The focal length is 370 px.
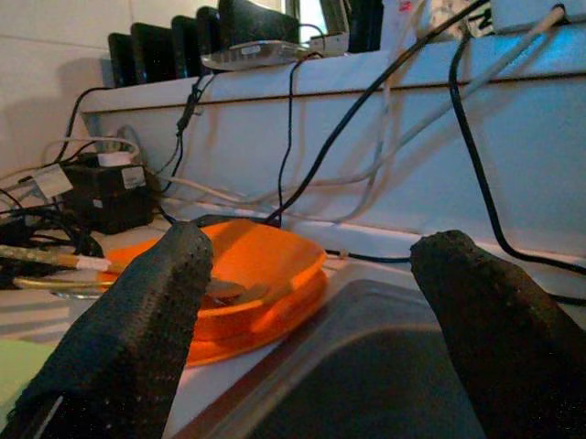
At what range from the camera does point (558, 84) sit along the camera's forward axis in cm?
28.7

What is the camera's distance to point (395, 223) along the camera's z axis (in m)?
0.409

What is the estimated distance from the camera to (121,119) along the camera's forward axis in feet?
2.231

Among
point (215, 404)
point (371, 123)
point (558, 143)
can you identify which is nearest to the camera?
point (215, 404)

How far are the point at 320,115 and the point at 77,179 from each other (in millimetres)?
420

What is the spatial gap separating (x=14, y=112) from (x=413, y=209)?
698 millimetres

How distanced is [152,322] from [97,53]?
0.854 meters

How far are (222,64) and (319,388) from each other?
36.9cm

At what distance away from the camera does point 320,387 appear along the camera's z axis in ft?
0.902

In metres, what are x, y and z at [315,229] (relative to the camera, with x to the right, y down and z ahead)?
(0.031, 0.018, 0.462)

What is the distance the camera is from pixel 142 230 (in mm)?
604

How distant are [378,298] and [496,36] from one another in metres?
0.248

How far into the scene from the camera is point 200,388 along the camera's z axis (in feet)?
0.841

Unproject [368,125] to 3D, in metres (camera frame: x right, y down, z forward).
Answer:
(0.082, -0.094, 0.385)

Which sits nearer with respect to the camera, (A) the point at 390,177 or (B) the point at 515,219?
(B) the point at 515,219

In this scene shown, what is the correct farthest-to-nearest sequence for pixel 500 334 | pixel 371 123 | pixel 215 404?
1. pixel 371 123
2. pixel 215 404
3. pixel 500 334

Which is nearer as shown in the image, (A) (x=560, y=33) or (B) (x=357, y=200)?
(A) (x=560, y=33)

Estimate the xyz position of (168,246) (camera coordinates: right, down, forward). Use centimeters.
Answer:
(-2.8, 0.7, 8.5)

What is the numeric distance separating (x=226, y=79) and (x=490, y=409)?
48.2 cm

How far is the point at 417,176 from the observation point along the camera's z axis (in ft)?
1.227

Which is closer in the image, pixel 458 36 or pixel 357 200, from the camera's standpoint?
pixel 458 36

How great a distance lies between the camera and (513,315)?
6.7 cm

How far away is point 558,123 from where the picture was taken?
11.51 inches
